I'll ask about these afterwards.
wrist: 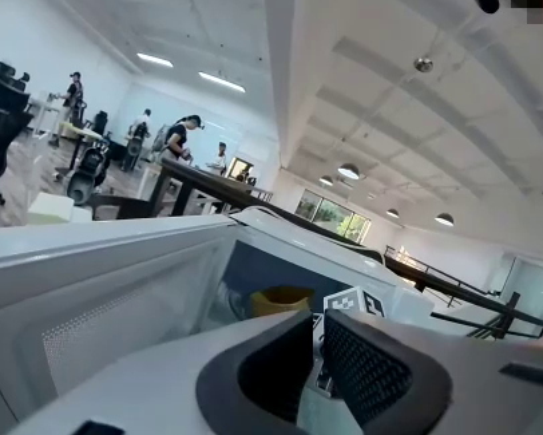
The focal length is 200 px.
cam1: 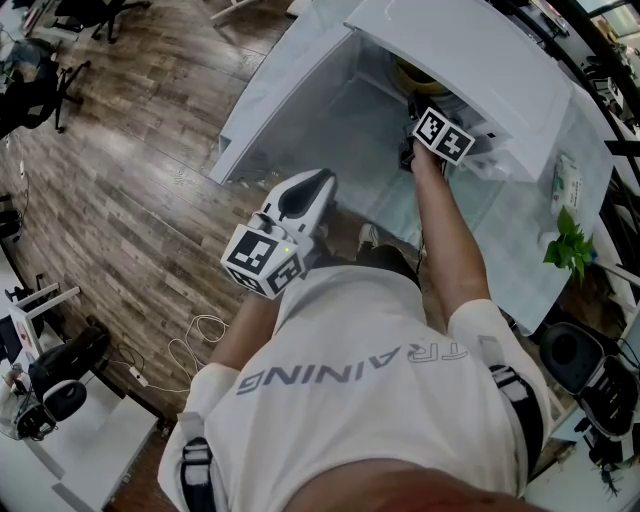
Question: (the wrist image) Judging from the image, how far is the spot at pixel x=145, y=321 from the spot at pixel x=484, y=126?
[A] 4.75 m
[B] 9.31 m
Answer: A

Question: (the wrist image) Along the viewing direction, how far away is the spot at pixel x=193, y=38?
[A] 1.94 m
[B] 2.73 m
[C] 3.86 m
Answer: C

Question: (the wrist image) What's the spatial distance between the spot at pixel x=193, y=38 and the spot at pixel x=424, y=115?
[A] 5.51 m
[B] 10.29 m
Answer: A

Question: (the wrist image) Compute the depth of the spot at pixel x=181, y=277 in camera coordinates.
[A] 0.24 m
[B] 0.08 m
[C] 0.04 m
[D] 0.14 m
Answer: A

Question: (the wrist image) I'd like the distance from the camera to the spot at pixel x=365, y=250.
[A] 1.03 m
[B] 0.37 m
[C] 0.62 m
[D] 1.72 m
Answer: C

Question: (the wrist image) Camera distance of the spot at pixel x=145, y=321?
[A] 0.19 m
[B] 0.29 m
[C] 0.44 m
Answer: A

